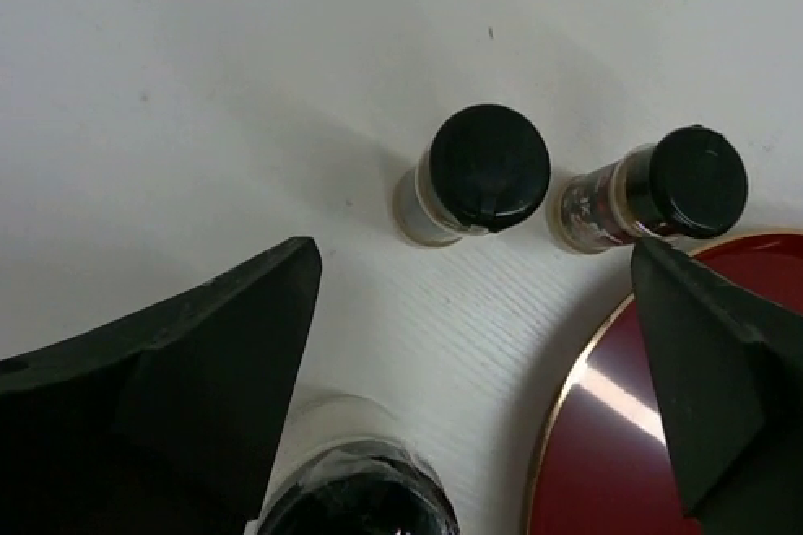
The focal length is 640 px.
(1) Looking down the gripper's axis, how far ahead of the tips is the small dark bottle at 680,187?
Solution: 2.3 in
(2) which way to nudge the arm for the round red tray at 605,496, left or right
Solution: right
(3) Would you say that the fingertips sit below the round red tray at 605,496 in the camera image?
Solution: no
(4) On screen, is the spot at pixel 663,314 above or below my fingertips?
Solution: below
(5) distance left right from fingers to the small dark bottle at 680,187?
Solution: right 2.8 in
